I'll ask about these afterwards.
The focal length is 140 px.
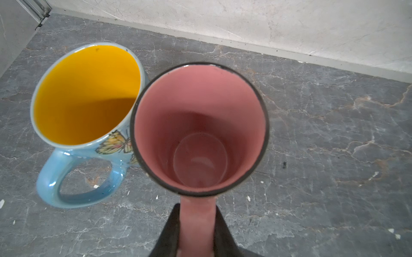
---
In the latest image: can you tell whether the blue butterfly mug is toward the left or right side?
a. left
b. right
a
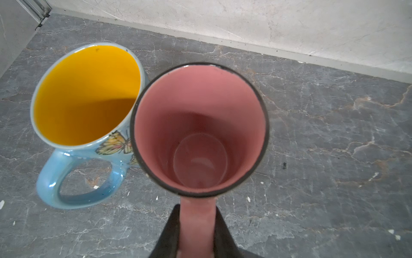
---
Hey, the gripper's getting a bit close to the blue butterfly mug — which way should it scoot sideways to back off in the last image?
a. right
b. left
a
